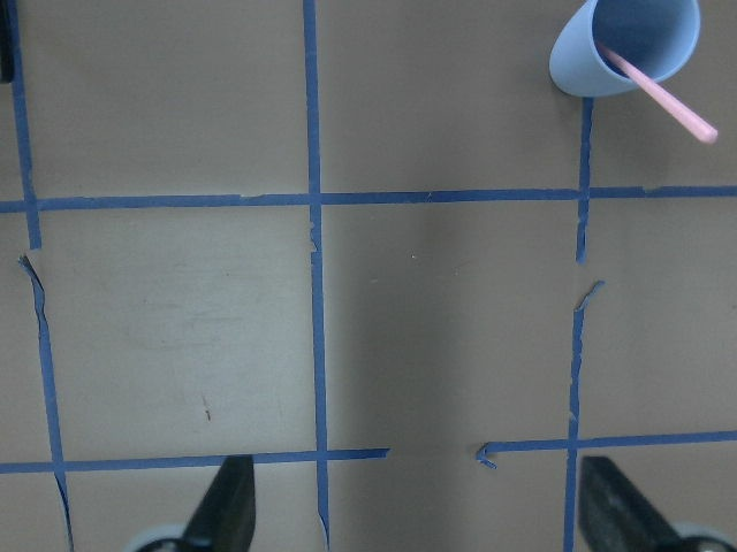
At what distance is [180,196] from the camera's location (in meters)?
0.457

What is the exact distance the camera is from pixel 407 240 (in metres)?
0.475

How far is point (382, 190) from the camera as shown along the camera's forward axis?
0.467m

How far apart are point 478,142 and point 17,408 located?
47.5 cm

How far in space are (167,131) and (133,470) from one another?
0.309m

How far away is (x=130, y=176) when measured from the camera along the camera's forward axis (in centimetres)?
45.3

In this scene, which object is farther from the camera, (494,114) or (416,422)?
(416,422)

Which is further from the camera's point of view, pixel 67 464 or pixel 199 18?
pixel 67 464

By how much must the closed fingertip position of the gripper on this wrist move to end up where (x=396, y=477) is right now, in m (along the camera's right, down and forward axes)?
(0.010, 0.135, 0.347)

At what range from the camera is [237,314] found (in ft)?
1.560

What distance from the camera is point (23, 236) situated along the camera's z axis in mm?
454

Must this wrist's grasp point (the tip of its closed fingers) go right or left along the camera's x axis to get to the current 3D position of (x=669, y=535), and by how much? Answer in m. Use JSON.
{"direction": "right", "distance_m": 0.050}

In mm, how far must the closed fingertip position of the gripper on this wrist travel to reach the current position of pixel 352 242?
325

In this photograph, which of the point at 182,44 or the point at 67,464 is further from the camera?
the point at 67,464

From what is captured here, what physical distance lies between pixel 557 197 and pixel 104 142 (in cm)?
39.5

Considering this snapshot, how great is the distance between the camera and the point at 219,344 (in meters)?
0.479

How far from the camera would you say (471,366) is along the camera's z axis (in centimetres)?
49.5

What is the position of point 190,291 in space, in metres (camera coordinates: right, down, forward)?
(-0.161, 0.015, 0.470)

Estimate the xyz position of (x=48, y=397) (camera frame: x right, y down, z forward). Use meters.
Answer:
(-0.291, 0.110, 0.476)

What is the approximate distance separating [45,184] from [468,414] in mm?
425

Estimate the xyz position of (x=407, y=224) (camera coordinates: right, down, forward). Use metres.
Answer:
(0.030, -0.045, 0.472)

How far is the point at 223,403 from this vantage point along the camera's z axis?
0.487 metres

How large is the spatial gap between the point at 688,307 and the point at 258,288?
1.307ft

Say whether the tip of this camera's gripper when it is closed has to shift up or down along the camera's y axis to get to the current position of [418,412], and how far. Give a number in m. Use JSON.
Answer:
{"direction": "down", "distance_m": 0.070}

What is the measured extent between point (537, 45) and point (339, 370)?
13.18 inches
